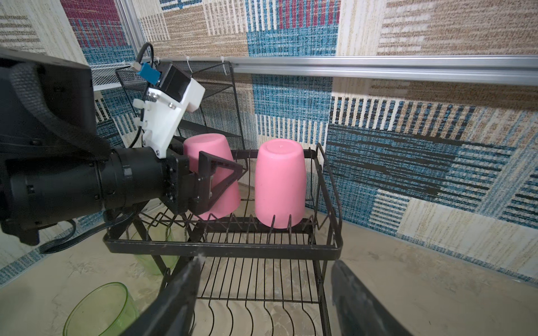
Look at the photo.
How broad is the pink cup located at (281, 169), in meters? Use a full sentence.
The span of the pink cup located at (281, 169) from edge to edge is 0.069 m.
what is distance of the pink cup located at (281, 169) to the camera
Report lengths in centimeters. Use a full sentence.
Relative to the camera, the pink cup located at (281, 169) sits at a depth of 23.5 cm.
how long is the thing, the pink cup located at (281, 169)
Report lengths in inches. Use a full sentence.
Judging from the image, the pink cup located at (281, 169) is about 4.6 in long.
